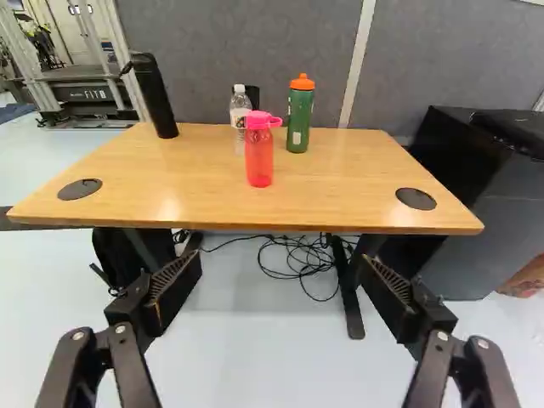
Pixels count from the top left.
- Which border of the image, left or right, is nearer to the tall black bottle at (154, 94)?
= left
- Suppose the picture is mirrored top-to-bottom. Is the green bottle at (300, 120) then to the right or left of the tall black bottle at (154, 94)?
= right
